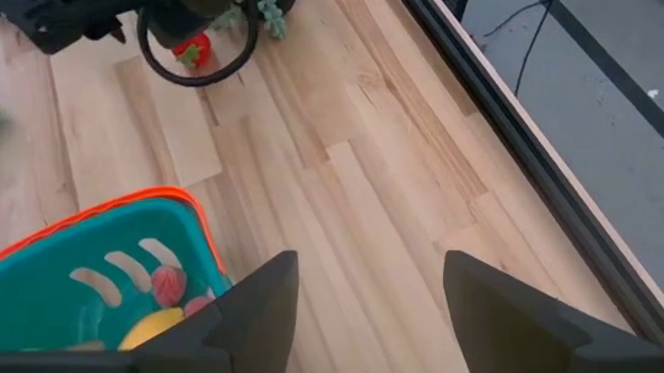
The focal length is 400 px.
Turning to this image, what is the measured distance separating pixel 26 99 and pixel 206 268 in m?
0.34

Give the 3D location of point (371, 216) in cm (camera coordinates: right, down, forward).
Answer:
(3.5, 2.7, 35.2)

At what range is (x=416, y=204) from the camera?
355 mm

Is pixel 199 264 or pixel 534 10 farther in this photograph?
pixel 534 10

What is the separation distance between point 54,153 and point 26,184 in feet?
0.12

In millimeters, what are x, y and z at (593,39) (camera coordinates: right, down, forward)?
(981, -549, 1468)

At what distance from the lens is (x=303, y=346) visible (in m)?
0.31

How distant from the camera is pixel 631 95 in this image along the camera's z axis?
4.485ft

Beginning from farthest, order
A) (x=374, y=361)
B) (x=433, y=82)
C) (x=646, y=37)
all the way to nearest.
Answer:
(x=646, y=37) → (x=433, y=82) → (x=374, y=361)

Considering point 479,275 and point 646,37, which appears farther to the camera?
point 646,37

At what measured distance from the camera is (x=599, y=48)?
1451 mm

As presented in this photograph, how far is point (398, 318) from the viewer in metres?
0.32

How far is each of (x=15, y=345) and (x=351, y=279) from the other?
0.24 meters

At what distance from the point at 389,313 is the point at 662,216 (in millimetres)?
1318

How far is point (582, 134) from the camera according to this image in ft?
4.34

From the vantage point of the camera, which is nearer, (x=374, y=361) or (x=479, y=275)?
(x=479, y=275)

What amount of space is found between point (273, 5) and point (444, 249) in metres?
0.29

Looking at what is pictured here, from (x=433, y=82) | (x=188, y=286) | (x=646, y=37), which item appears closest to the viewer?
(x=188, y=286)

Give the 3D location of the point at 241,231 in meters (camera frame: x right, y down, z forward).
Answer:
(-0.080, 0.040, 0.354)

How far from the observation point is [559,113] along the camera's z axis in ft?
4.45

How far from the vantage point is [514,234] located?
0.34 metres

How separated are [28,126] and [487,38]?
4.915 ft

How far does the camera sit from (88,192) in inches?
14.88
